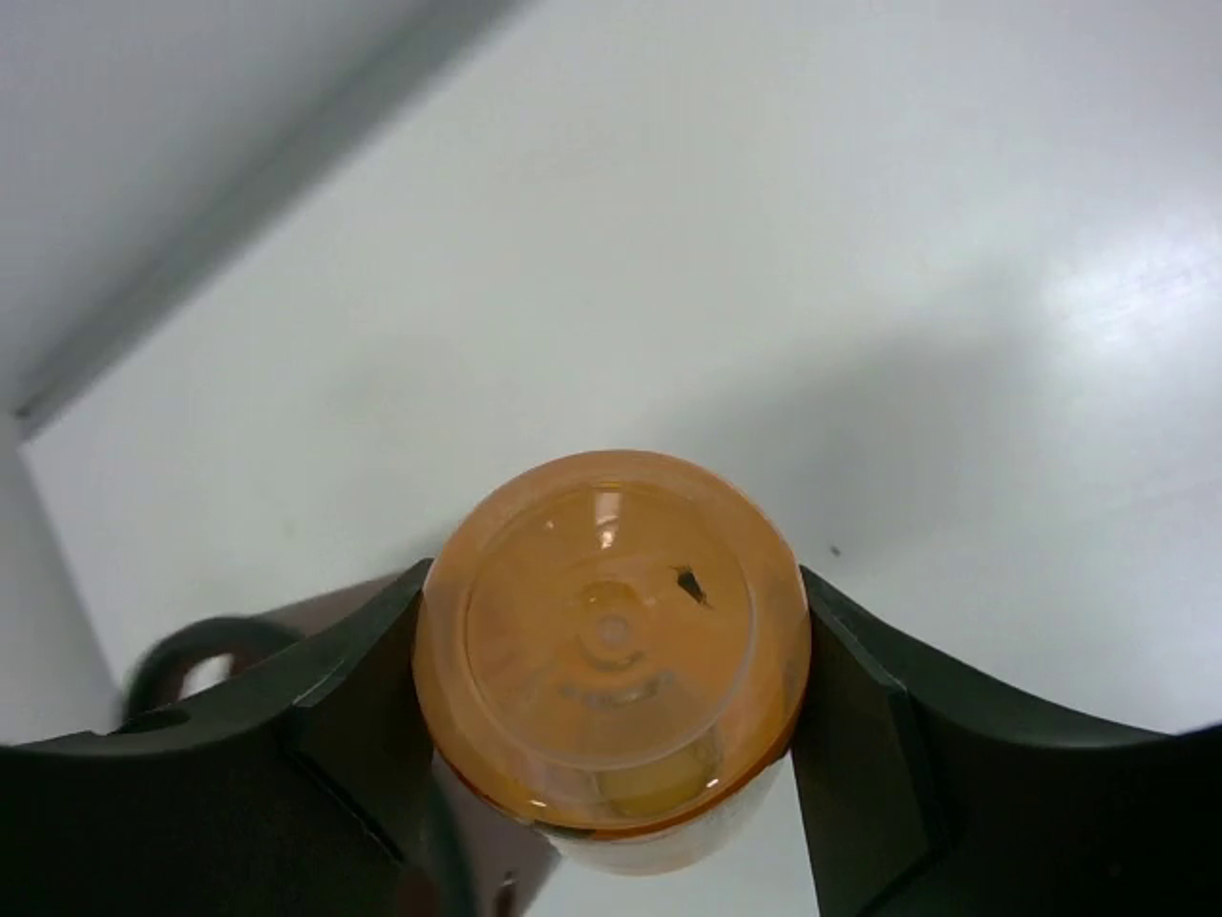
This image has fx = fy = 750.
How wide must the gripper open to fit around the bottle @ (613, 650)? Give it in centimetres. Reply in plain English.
Somewhere near 6.0cm.
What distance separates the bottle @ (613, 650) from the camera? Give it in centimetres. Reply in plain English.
Approximately 10.9cm.
